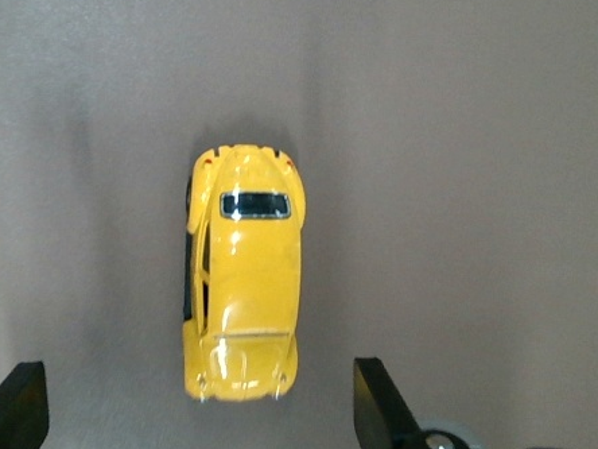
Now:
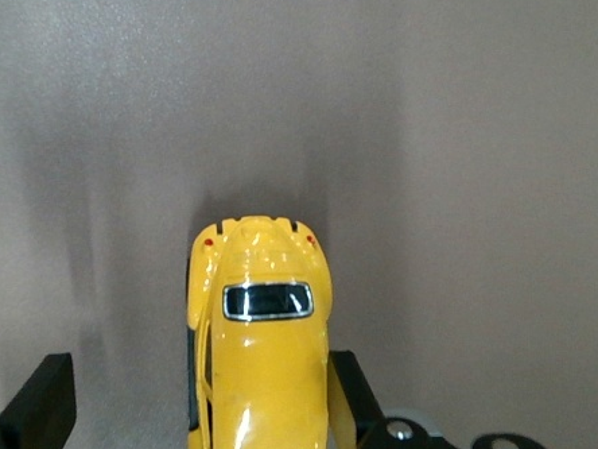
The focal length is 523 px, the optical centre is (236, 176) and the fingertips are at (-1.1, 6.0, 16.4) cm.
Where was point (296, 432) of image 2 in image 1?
[272, 312]
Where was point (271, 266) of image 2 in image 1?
[258, 179]
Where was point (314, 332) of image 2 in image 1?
[290, 231]
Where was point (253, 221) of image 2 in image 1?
[244, 148]
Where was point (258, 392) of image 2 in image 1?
[244, 275]
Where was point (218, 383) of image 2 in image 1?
[214, 267]
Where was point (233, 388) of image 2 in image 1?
[225, 271]
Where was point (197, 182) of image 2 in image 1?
[197, 118]
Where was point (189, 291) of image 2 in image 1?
[190, 203]
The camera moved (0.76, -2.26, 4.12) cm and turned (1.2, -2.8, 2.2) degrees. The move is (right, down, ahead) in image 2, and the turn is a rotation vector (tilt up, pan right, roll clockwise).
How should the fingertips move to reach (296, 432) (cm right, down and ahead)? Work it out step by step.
Same point in image 1: (272, 312)
Lens distortion: small
Corrected for the turn = (272, 312) rotated by (-1.2, 2.8, -2.2) degrees = (304, 322)
Shift in y = 322 − 432 = -110 px
Pixels from centre = 322 − 176 = 146 px
Depth = (focal length × move down − pixels from centre × move ahead) ÷ shift = (523 × (-2.26) − 146 × 4.12) ÷ (-110) = (-1181.98 − 601.52) ÷ (-110) = -1783.5 ÷ (-110) = 16.2 cm
Right of the camera = (x − centre x) × depth ÷ focal length = (296 − 236) × 16.2 ÷ 523 = 1.9 cm
Down from the camera = (y − centre y) × depth ÷ focal length = (432 − 176) × 16.2 ÷ 523 = 7.9 cm
Offset = (right, down, depth) − fingertips = (1.9, 7.9, 16.2) − (-1.1, 6.0, 16.4) = (3.0, 1.9, -0.2) cm
Would closing now pinch that exact spot? no
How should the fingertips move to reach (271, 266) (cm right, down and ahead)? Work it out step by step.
Same point in image 1: (258, 179)
Lens distortion: small
Corrected for the turn = (258, 179) rotated by (-1.2, 2.8, -2.2) degrees = (284, 189)
Shift in y = 189 − 266 = -77 px
Pixels from centre = 189 − 176 = 13 px
Depth = (focal length × move down − pixels from centre × move ahead) ÷ shift = (523 × (-2.26) − 13 × 4.12) ÷ (-77) = (-1181.98 − 53.56) ÷ (-77) = -1235.54 ÷ (-77) = 16.0 cm
Right of the camera = (x − centre x) × depth ÷ focal length = (271 − 236) × 16.0 ÷ 523 = 1.1 cm
Down from the camera = (y − centre y) × depth ÷ focal length = (266 − 176) × 16.0 ÷ 523 = 2.8 cm
Offset = (right, down, depth) − fingertips = (1.1, 2.8, 16.0) − (-1.1, 6.0, 16.4) = (2.2, -3.2, -0.4) cm
Would closing now pinch that exact spot? no
